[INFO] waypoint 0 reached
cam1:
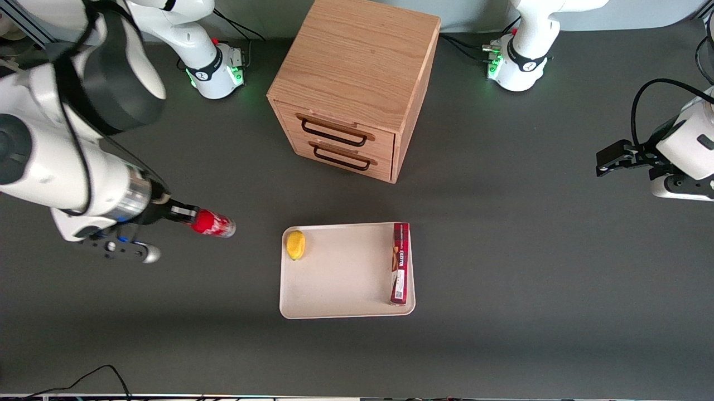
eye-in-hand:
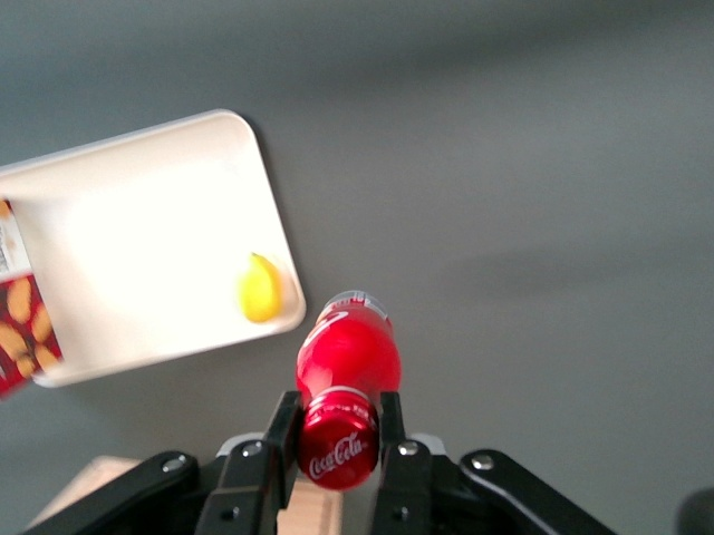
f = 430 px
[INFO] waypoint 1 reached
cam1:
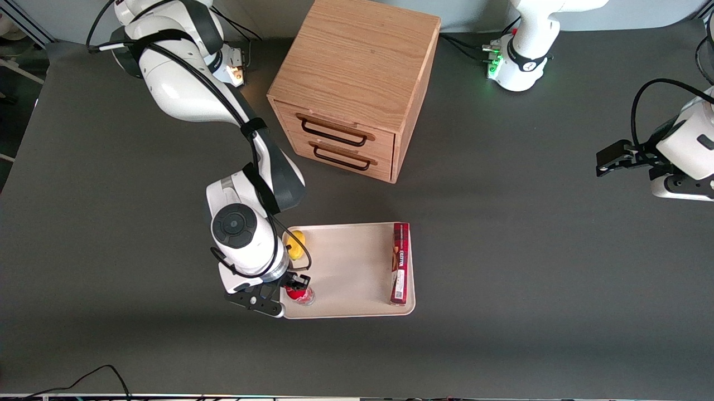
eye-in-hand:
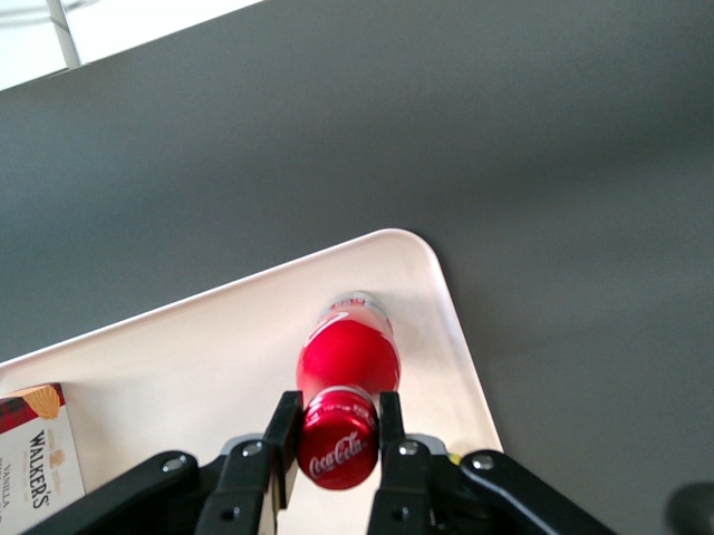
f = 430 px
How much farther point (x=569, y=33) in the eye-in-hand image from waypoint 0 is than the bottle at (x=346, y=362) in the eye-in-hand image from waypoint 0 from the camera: 29.0 centimeters.
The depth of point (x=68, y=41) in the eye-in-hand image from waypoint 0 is 45.3 centimeters.
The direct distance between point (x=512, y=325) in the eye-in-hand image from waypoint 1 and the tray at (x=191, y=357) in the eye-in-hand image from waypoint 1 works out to 23.7 centimeters.
